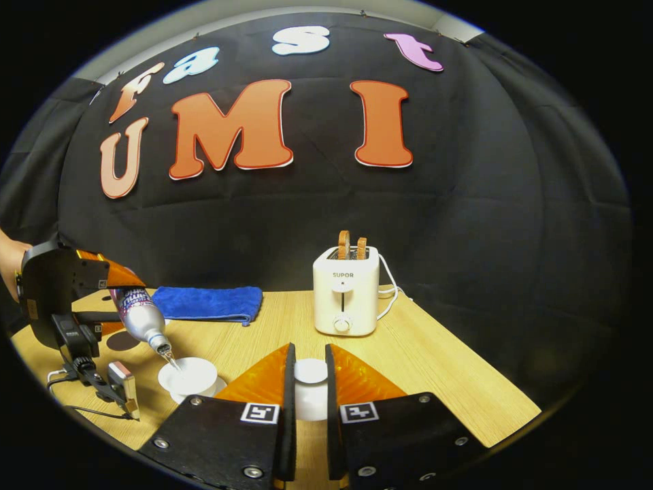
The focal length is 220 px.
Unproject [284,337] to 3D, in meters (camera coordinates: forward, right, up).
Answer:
(0.377, -0.077, -0.203)

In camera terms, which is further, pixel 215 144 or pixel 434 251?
pixel 434 251

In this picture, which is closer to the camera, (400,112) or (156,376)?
(156,376)

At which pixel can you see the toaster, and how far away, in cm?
(345, 289), 34.9 cm

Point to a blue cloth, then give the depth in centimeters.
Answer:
(208, 303), 48.5 centimeters

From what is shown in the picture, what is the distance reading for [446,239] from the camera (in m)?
0.574

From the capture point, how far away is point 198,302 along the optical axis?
1.577 feet

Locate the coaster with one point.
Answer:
(122, 340)

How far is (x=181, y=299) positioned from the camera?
479 millimetres

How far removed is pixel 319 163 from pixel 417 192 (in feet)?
0.893

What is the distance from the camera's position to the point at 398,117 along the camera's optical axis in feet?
1.487

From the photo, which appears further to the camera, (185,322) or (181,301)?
(181,301)

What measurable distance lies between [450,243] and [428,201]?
0.515 ft

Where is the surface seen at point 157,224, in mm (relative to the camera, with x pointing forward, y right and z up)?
(519, -517, 78)

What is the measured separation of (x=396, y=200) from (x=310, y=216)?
0.234m

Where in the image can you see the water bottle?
(141, 316)

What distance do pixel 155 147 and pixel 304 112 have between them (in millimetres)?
468

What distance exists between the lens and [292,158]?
49.9cm

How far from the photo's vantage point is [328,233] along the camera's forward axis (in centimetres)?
57.5

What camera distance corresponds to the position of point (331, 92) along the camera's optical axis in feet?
1.439

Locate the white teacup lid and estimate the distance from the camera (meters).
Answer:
(311, 376), 0.106 meters

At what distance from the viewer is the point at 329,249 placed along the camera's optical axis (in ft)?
1.752

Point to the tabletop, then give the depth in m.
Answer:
(448, 381), 0.210 m
